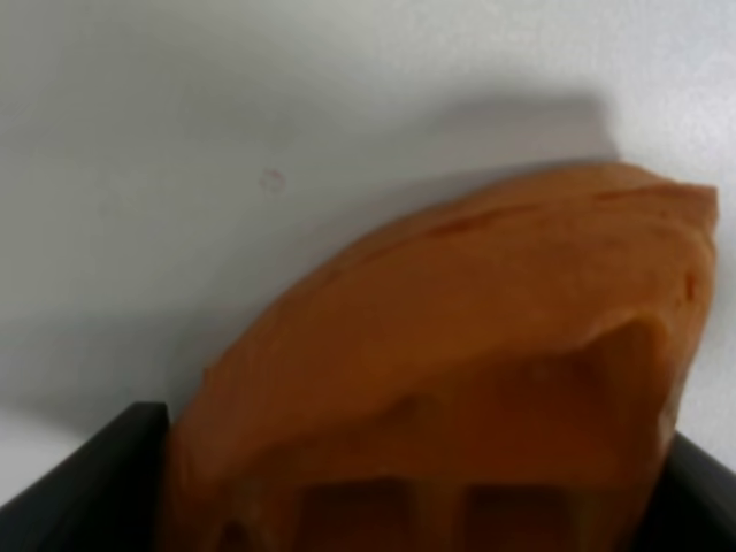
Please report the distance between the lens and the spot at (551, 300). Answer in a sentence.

The distance between the lens and the spot at (551, 300) is 0.073 m.

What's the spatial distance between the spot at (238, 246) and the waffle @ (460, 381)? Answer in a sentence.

The distance separating the spot at (238, 246) and the waffle @ (460, 381) is roughly 0.042 m.

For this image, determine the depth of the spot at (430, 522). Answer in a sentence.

The distance from the camera to the spot at (430, 522) is 0.084 m.

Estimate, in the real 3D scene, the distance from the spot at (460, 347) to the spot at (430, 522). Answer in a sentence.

As the crow flies, the spot at (460, 347) to the spot at (430, 522) is 0.024 m.

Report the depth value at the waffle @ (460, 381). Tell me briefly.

The depth of the waffle @ (460, 381) is 0.076 m.

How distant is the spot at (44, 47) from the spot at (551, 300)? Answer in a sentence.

In the real scene, the spot at (551, 300) and the spot at (44, 47) are separated by 0.071 m, point to point.

